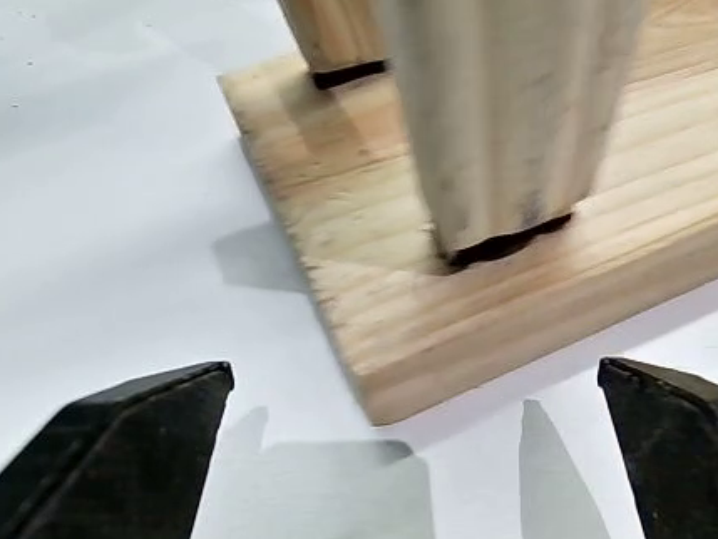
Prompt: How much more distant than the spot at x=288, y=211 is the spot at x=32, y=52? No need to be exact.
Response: My estimate is 16 cm.

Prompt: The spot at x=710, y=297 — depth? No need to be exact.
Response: The depth is 13 cm.

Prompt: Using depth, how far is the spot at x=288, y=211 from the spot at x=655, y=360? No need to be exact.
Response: I get 11 cm.

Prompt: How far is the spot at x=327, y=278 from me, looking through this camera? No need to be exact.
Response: Maybe 13 cm.

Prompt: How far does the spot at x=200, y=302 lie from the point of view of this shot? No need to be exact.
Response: Looks like 17 cm.

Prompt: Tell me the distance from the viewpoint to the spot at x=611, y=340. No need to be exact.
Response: Estimated at 13 cm.

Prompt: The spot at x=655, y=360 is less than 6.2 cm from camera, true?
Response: no

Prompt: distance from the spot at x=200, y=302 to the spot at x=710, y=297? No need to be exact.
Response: Looks like 15 cm.

